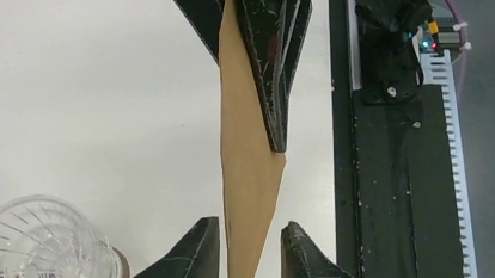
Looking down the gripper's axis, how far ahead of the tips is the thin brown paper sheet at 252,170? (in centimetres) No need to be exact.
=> 5
